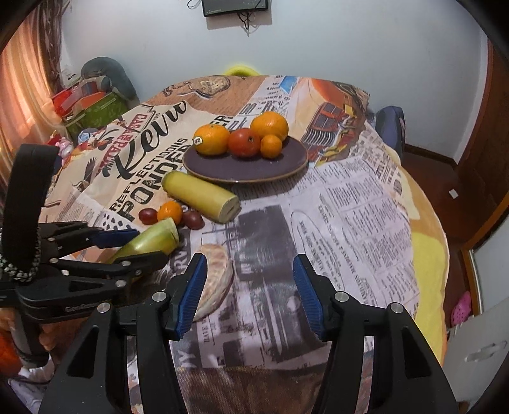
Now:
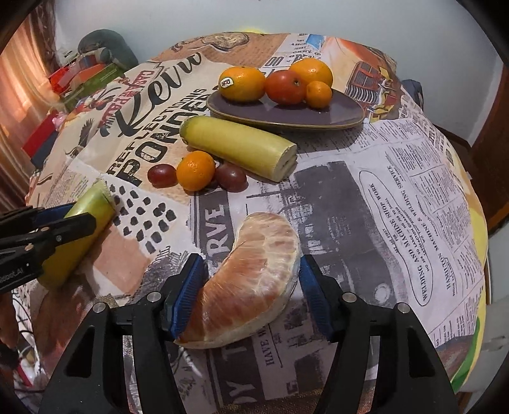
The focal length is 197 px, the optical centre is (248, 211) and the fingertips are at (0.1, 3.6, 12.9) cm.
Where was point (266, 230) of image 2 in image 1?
[209, 255]
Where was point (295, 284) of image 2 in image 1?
[225, 291]
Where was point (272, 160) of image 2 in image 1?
[218, 209]
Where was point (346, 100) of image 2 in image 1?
[297, 147]
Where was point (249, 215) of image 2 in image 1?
[201, 245]
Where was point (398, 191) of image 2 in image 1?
[324, 226]
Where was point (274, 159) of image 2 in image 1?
[218, 209]
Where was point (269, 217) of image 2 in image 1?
[213, 247]
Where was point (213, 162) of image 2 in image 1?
[181, 209]
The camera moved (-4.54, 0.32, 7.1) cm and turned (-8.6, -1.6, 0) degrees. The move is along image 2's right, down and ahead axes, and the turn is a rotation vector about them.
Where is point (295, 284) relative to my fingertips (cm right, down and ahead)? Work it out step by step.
Match in image 1: (225, 291)
Lens distortion: too large to triangulate
Depth by eye ≈ 11.3 cm
Right of the camera ≈ 2.9 cm
Down from the camera ≈ 4.5 cm
Offset = (right, down, depth) - fingertips = (2.9, 4.5, 11.3) - (0.1, 3.6, 12.9) = (2.8, 0.9, -1.6) cm
Between the fingers? maybe
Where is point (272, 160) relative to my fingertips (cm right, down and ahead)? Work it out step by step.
Match in image 1: (218, 209)
Lens distortion: small
Corrected for the turn = (218, 209) rotated by (8.6, 1.6, 0) degrees = (223, 179)
Disparity in x = 223 - 272 = -49 px
Pixels from centre = 223 - 248 = -25 px
Depth = (focal length * move right - pixels from centre * move ahead) / disparity = (197 * (-4.54) - (-25) * 7.1) / (-49) = (-894.38 - (-177.5)) / (-49) = -716.88 / (-49) = 14.6 cm
Right of the camera = (x - centre x) * depth / focal length = (272 - 248) * 14.6 / 197 = 1.8 cm
Down from the camera = (y - centre y) * depth / focal length = (160 - 211) * 14.6 / 197 = -3.8 cm
Offset = (right, down, depth) - fingertips = (1.8, -3.8, 14.6) - (0.1, 3.6, 12.9) = (1.7, -7.4, 1.7) cm
Between the fingers? no
